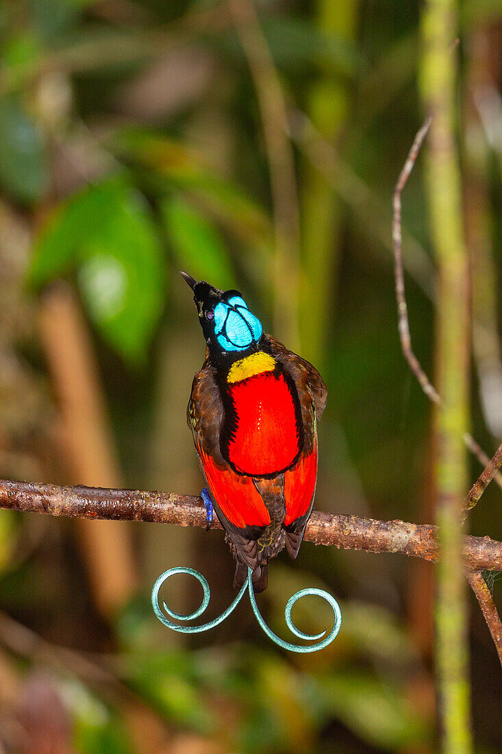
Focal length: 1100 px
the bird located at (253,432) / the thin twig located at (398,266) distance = 100 millimeters
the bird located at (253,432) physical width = 59 millimeters
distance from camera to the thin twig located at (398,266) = 458 millimeters
